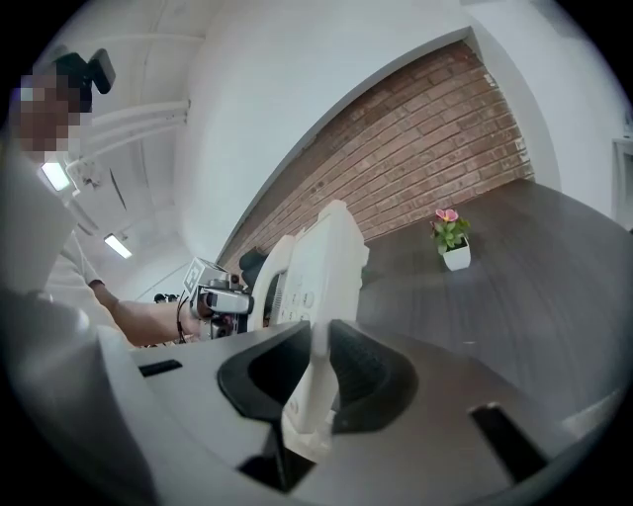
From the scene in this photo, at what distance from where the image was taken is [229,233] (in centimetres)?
163.4

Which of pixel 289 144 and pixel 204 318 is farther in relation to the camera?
pixel 289 144

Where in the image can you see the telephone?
[319, 263]

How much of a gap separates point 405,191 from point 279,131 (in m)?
0.740

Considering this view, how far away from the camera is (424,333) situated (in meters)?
0.232

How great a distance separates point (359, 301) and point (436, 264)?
257 millimetres

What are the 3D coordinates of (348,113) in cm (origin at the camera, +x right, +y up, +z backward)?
(14.2, 68.7, -58.9)

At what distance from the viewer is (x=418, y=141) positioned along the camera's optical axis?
20.14 inches

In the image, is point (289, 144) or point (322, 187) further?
point (322, 187)

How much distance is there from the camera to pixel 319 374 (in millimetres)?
107

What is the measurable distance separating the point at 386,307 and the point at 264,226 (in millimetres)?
1339

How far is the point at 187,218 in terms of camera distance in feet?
8.726

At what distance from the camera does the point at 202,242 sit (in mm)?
2640

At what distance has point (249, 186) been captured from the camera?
40.52 inches

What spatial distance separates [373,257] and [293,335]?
623 mm

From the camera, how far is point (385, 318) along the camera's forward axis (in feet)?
1.083

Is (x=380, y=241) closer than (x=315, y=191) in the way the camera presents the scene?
Yes

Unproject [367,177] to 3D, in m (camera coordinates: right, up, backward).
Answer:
(0.248, 0.382, -0.725)
